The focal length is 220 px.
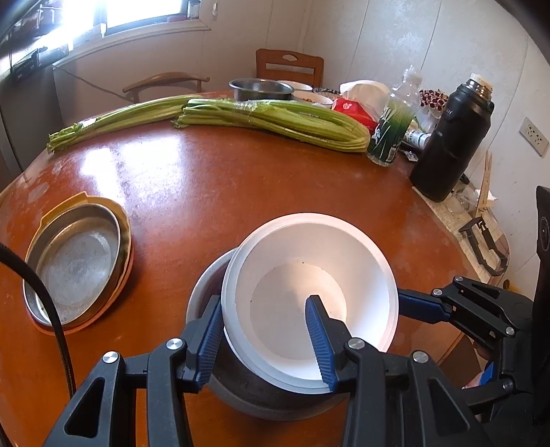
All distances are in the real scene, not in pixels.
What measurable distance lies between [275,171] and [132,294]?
264 millimetres

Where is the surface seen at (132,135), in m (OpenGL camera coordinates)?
(-0.301, 0.197, -0.379)

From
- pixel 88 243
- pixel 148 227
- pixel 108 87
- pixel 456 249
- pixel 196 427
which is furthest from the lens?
pixel 108 87

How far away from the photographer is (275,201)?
0.976 feet

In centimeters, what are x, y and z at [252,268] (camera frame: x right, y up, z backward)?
(-1.4, -2.7, -13.3)

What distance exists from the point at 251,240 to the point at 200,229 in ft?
0.452

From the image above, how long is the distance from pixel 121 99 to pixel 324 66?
3.927 feet

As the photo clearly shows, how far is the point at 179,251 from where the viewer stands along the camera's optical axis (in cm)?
22.2

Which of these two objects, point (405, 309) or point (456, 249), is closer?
point (405, 309)

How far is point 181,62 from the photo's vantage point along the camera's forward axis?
3.082 ft

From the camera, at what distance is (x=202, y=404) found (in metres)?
0.129

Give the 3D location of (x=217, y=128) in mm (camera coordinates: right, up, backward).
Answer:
(-116, 198, -422)

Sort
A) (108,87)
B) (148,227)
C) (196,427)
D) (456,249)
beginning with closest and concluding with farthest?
(196,427) → (148,227) → (456,249) → (108,87)

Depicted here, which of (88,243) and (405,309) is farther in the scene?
(88,243)

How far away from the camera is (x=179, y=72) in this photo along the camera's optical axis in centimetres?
93.9

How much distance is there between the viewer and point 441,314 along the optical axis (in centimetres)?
10.4

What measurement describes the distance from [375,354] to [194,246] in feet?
0.680

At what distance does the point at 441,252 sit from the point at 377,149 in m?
0.240

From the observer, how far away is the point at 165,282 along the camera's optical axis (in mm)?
195

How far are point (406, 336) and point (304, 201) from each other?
219 mm

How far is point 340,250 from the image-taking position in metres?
0.150

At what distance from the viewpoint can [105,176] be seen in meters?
0.285

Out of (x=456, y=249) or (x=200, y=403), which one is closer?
(x=200, y=403)
